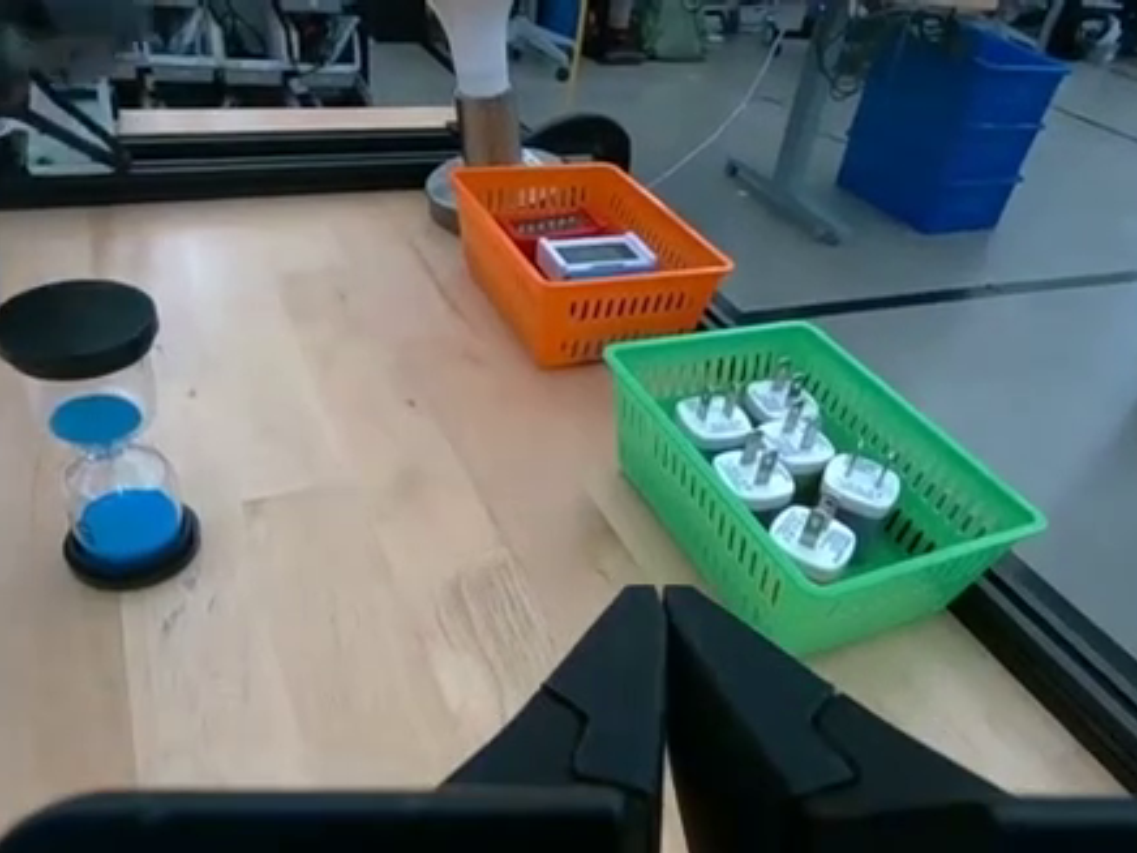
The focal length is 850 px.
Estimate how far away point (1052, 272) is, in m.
2.93
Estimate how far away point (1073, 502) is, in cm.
189.8
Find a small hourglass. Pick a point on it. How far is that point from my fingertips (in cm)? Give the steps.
Where the fingertips would meet: at (656, 617), depth ≈ 10.9 cm
Small hourglass: at (69, 329), depth ≈ 25.3 cm
Ahead = object depth − fingertip depth = 25.3 − 10.9 = 14.4 cm
Right of the fingertips ≈ -16.4 cm
Down from the fingertips ≈ -6.2 cm
Straight-line distance = √(ahead² + right² + down²) = √(14.4² + (-16.4)² + (-6.2)²) = 22.7 cm
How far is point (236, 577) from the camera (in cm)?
31.5
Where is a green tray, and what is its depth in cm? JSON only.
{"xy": [945, 523], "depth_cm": 34.3}
